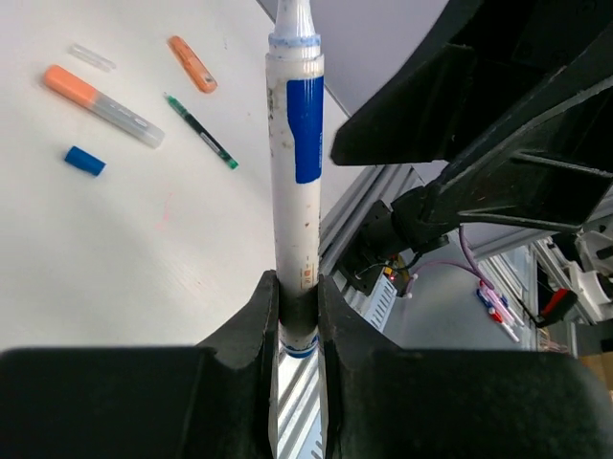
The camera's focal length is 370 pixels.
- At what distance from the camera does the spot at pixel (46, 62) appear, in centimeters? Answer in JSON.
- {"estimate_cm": 36.8}
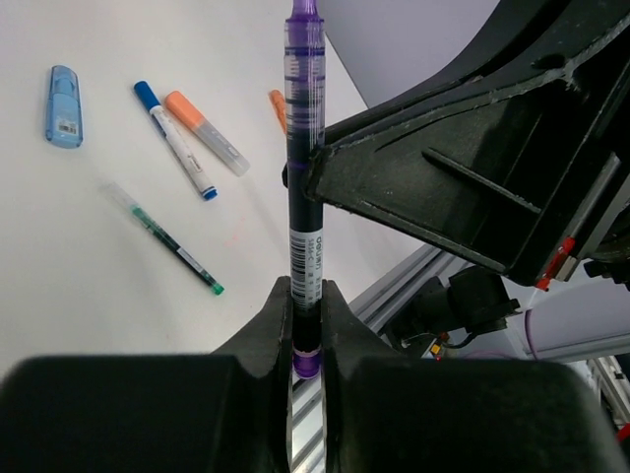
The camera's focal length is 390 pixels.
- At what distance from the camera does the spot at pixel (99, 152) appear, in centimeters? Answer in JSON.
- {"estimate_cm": 35.2}
